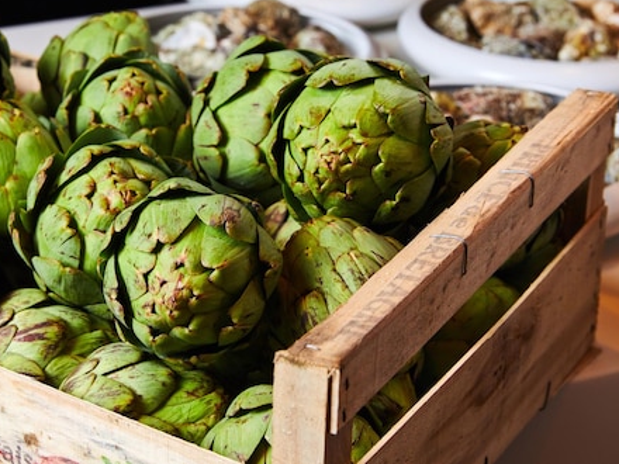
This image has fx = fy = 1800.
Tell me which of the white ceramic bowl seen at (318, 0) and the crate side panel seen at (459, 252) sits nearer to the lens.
The crate side panel, I think.
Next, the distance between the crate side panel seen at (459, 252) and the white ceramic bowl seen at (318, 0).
The distance is about 0.754m.
